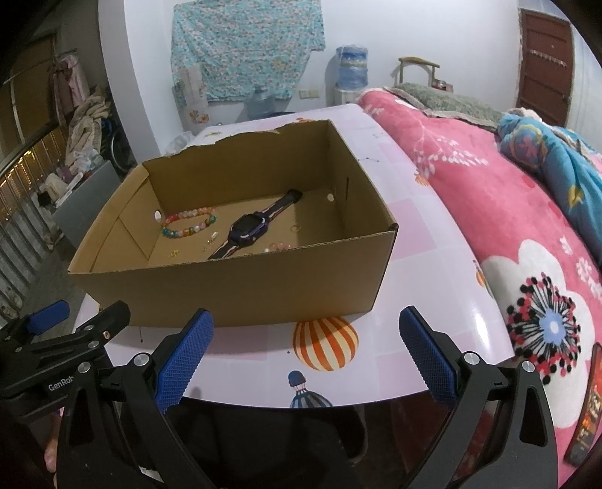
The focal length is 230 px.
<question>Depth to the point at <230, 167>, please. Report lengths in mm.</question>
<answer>313 millimeters</answer>
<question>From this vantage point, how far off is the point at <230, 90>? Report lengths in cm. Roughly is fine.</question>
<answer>158 centimeters</answer>
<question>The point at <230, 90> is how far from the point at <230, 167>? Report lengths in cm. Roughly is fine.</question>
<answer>187 centimeters</answer>
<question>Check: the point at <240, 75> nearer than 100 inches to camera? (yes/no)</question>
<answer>Yes</answer>
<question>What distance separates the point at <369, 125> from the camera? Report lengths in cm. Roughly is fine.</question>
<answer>53 centimeters</answer>
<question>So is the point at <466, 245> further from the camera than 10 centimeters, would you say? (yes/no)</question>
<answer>Yes</answer>
